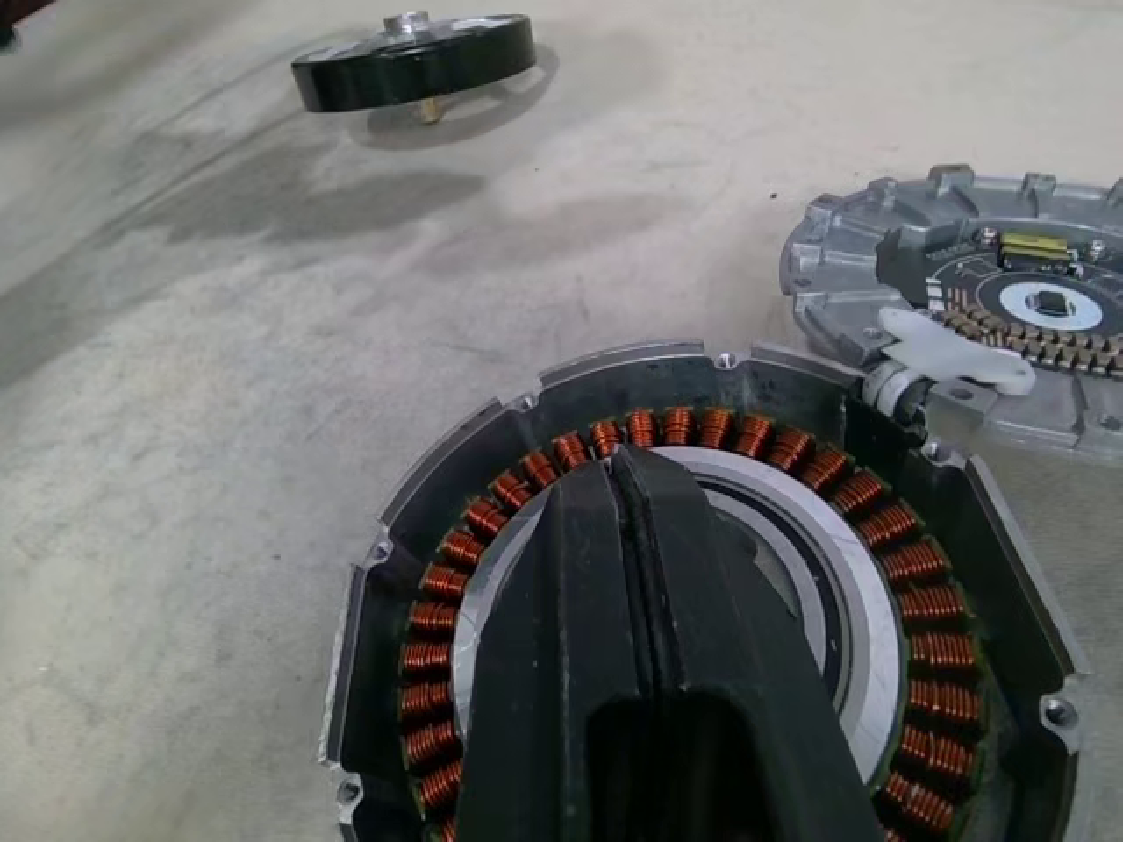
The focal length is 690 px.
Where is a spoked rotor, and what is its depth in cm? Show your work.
Location: (413, 62)
Endpoints: (292, 61), (525, 70)
Size in the image = √((525 − 292)² + (70 − 61)²) = 233 px
Physical size ≈ 7.3 cm
Depth = focal length × physical size / size in the image = 690 × 7.3 / 233 = 21.6 cm
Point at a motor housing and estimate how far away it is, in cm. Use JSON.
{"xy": [702, 616], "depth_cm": 6.3}
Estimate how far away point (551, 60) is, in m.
0.251
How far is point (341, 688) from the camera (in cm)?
9.5
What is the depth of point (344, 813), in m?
0.086
